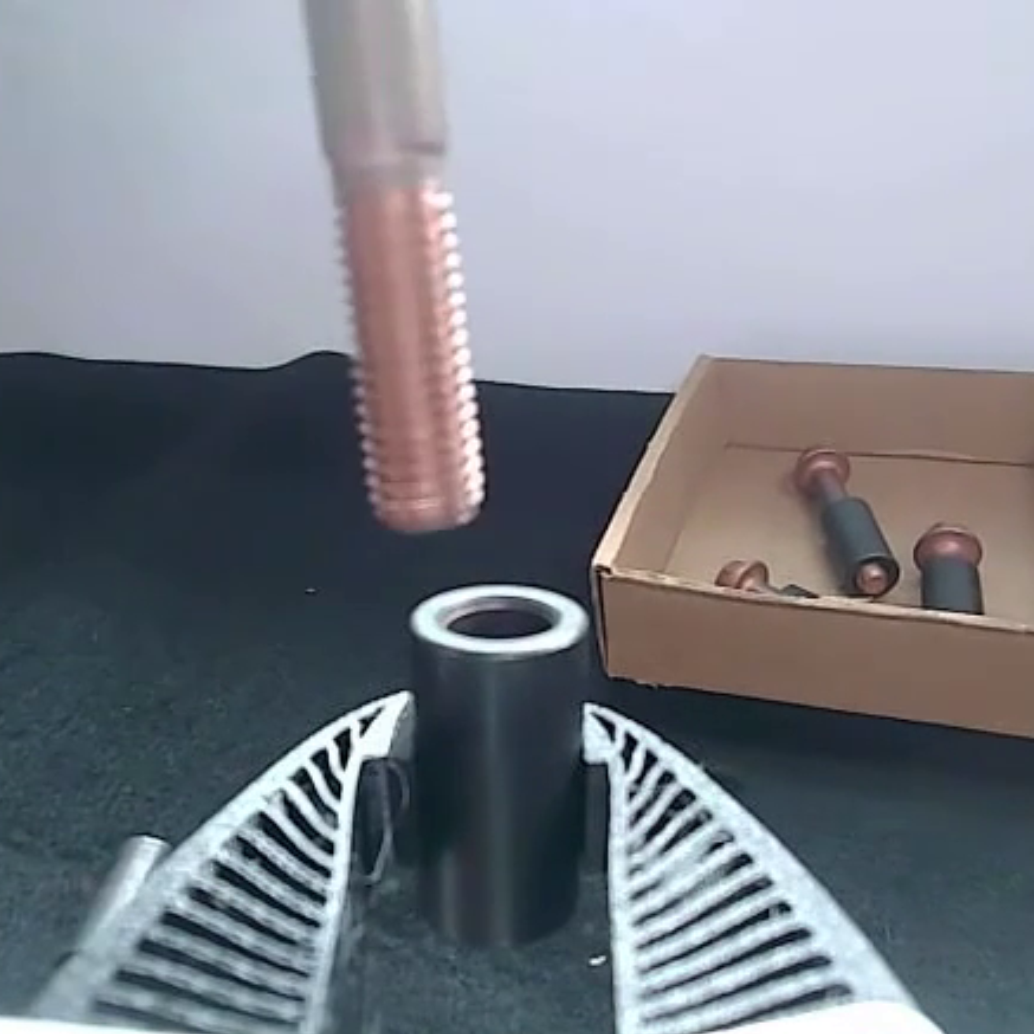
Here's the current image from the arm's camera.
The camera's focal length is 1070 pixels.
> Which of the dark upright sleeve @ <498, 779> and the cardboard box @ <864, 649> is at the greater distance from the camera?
cardboard box
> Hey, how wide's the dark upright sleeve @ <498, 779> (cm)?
1.9
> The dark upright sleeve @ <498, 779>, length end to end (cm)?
4.1
